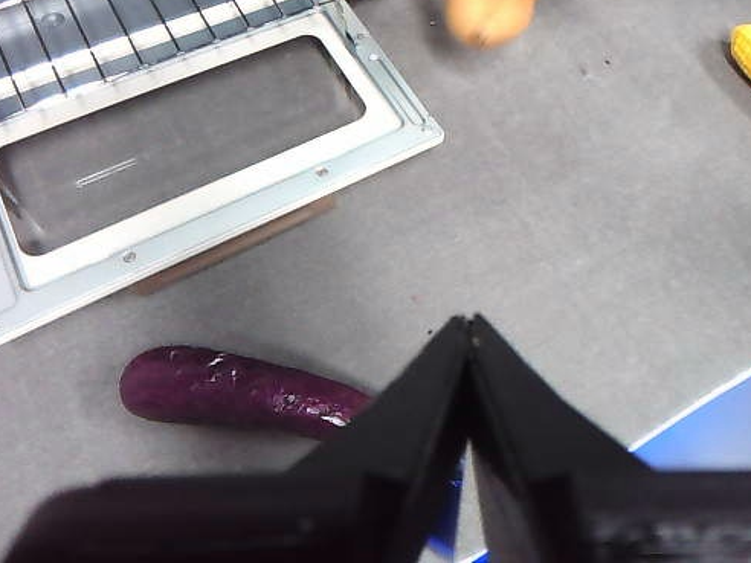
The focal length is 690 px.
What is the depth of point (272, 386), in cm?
39.4
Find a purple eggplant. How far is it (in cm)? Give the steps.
Location: (171, 383)
Edges: (241, 425), (248, 357)
Size in pixels = sqrt((248 - 241)**2 + (425 - 357)**2) = 68 px
Physical size ~ 3.7 cm
Depth = focal length * physical size / size in pixels = 690 * 3.7 / 68 = 37.5 cm
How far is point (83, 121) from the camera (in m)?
0.497
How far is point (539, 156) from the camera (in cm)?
52.7
